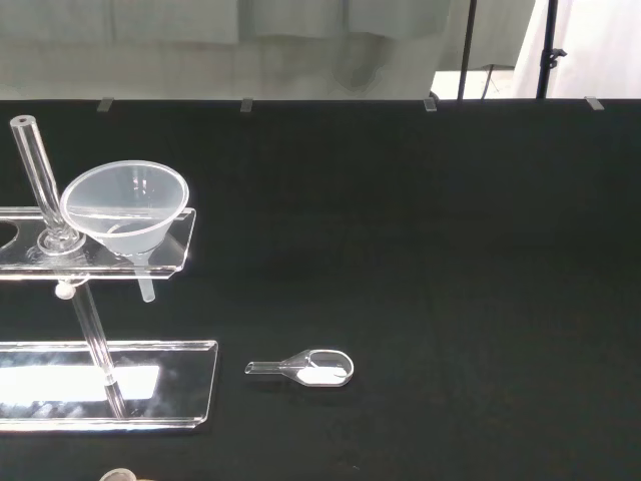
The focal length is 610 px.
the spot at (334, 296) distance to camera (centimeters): 69.1
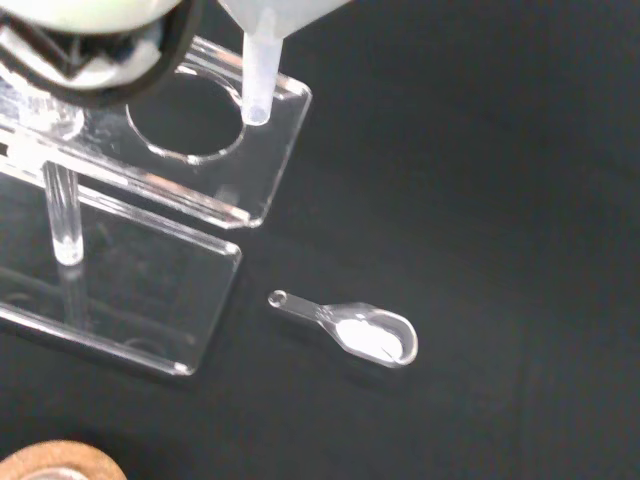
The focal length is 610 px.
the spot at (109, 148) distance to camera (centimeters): 22.3
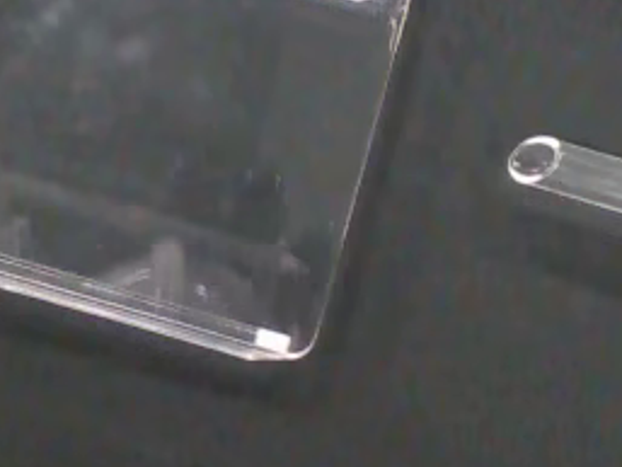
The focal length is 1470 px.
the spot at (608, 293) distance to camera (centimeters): 32.1
